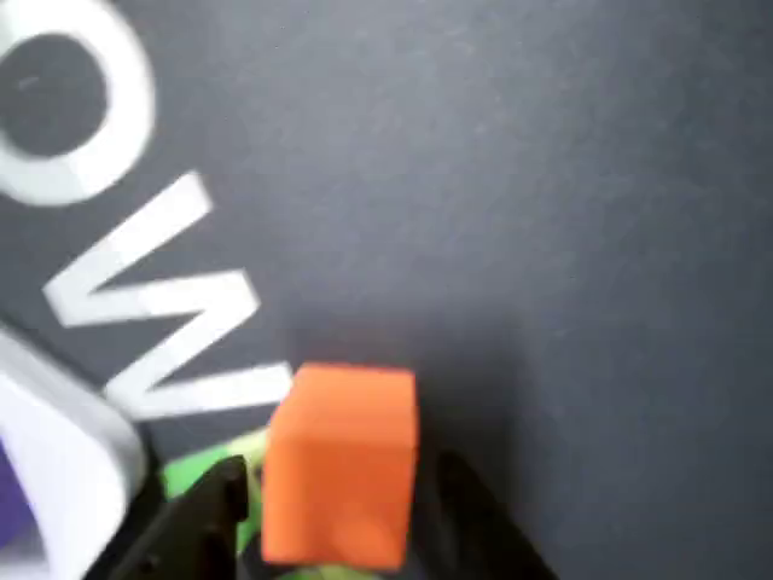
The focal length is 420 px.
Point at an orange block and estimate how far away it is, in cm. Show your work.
Position in the image: (342, 465)
Endpoints: (264, 460), (416, 471)
Apparent size = √((416 − 264)² + (471 − 460)²) = 152 px
Actual size ≈ 2.5 cm
Distance = focal length × actual size ÷ apparent size = 420 × 2.5 ÷ 152 = 6.9 cm
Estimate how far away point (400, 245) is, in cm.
8.5
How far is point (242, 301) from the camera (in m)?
0.090
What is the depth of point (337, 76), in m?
0.077
